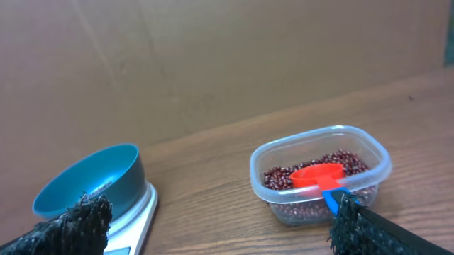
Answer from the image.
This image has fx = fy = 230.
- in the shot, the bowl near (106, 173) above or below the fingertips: above
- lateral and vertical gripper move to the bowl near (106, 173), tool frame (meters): 0.235 left, 0.202 down
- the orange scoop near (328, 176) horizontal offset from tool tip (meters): 0.113 right
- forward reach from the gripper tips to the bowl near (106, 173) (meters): 0.298
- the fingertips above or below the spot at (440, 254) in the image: above
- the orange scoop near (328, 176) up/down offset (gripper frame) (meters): 0.083 down
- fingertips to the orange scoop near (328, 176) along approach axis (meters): 0.135
